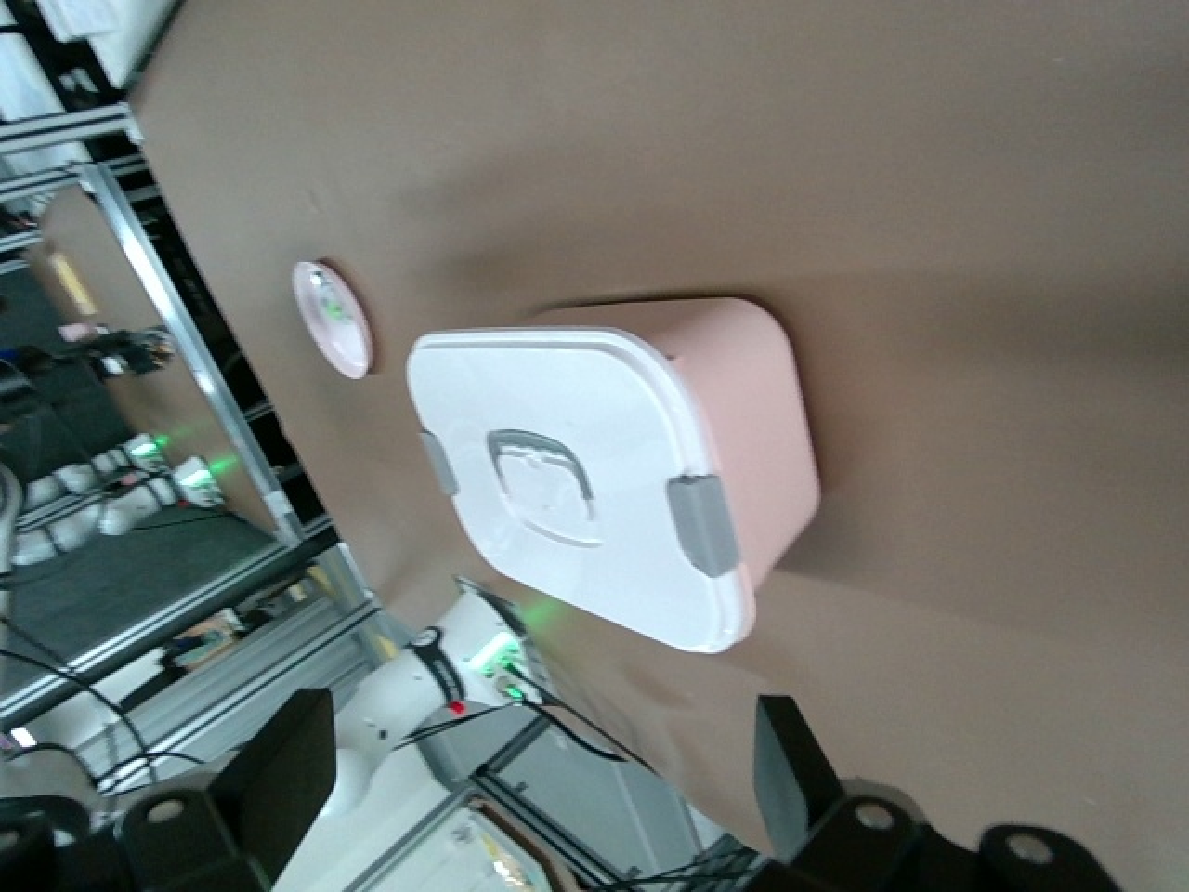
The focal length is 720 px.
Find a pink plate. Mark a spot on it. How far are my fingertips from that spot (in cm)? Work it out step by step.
Where the fingertips would meet: pixel (552, 710), depth ≈ 16.4 cm
Pink plate: pixel (331, 314), depth ≈ 105.7 cm
Forward = object depth - fingertip depth = 105.7 - 16.4 = 89.3 cm
Right of the fingertips ≈ -38.4 cm
Down from the fingertips ≈ -25.8 cm
Distance = sqrt(forward^2 + right^2 + down^2) = sqrt(89.3^2 + (-38.4)^2 + (-25.8)^2) = 100.6 cm
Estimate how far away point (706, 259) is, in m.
0.530
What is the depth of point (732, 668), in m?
0.772
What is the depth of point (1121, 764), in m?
0.483
